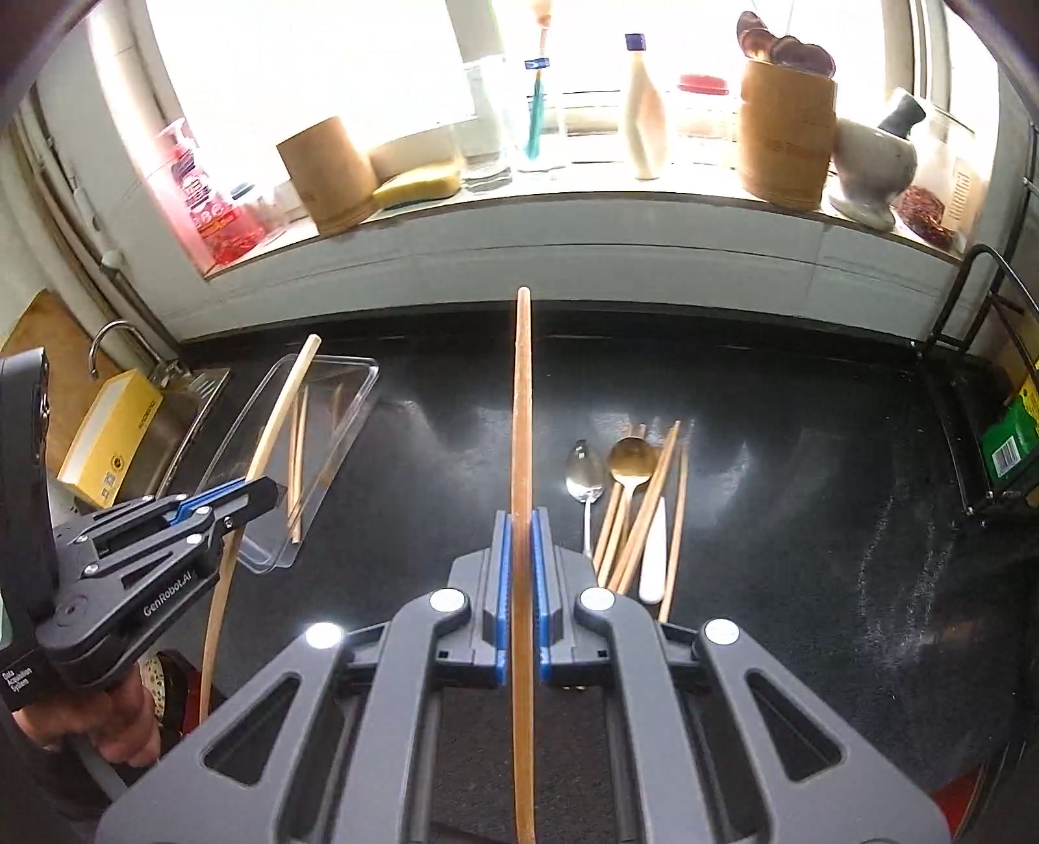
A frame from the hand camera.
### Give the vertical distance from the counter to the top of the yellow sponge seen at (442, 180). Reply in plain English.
The top of the yellow sponge seen at (442, 180) is 20 centimeters above the counter.

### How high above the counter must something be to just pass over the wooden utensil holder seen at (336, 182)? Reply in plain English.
Measured up from the counter, the highest point of the wooden utensil holder seen at (336, 182) is at 29 centimeters.

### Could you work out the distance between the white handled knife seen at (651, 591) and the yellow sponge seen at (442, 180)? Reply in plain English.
distance from the white handled knife seen at (651, 591) to the yellow sponge seen at (442, 180) is roughly 43 centimeters

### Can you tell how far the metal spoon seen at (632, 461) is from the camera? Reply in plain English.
From where the picture was taken, the metal spoon seen at (632, 461) is about 33 centimeters away.

